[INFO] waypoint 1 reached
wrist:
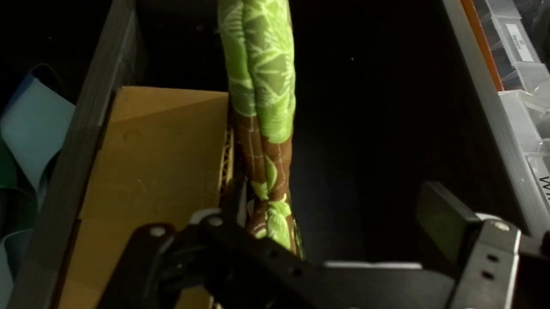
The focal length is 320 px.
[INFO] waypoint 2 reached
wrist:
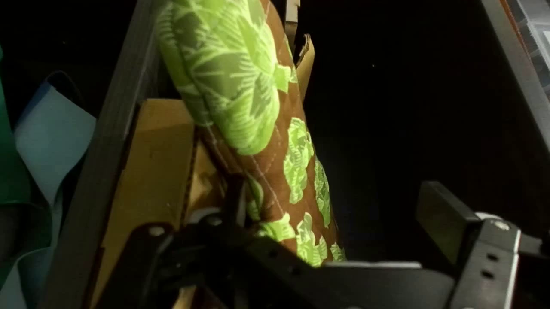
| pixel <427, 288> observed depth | 8.5 cm |
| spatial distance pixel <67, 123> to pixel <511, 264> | 38.3 cm |
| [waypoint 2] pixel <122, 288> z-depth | 8.1 cm |
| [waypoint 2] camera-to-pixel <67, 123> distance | 33.5 cm |
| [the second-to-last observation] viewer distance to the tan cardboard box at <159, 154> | 23.2 cm |
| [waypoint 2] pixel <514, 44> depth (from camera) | 33.7 cm |
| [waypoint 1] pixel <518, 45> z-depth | 48.3 cm |
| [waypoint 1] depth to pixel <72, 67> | 73.5 cm |
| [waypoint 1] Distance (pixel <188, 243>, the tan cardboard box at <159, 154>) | 13.9 cm |
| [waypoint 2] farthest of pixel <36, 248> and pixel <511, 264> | pixel <36, 248> |
